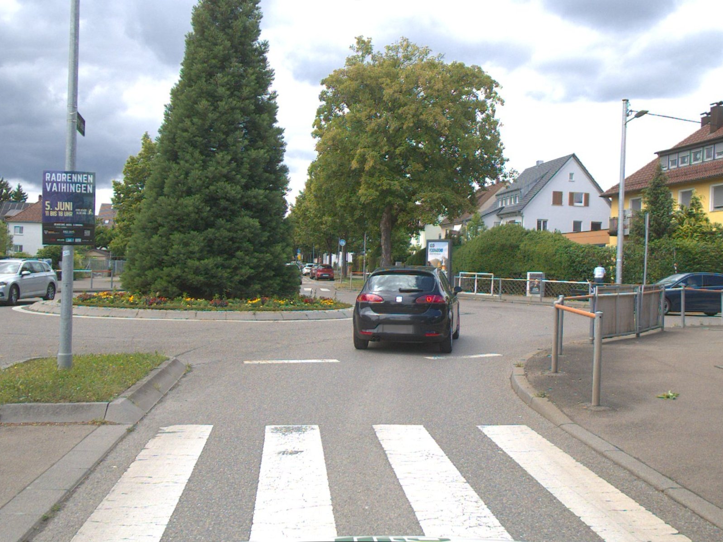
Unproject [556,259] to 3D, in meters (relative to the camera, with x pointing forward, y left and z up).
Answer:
(34.58, -9.21, 0.54)

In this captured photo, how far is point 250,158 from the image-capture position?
892 inches

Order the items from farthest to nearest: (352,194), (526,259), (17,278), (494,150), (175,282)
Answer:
1. (352,194)
2. (494,150)
3. (526,259)
4. (17,278)
5. (175,282)

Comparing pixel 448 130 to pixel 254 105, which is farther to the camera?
pixel 448 130

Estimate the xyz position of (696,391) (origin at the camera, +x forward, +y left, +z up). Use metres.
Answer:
(8.36, -3.81, -1.31)

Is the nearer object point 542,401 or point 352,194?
point 542,401

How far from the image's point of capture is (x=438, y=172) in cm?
4570

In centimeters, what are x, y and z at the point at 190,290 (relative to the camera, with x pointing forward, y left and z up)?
(2318, 545, -58)

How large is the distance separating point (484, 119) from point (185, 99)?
103ft

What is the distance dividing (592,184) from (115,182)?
46.2 m

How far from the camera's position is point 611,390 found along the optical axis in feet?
27.7

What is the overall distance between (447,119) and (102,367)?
4072cm

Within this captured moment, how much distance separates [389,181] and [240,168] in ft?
64.9

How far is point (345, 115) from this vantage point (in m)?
48.9

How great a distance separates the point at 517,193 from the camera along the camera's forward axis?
74.9m

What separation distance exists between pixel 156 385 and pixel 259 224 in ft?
45.8

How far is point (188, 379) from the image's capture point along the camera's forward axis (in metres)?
9.44

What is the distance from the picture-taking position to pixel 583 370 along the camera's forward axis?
9939 millimetres

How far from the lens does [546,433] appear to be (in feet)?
22.1

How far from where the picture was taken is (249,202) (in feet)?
74.7

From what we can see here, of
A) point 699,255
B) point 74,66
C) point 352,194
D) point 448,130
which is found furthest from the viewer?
point 352,194

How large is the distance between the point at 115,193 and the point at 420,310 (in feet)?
136

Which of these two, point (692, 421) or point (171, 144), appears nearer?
point (692, 421)
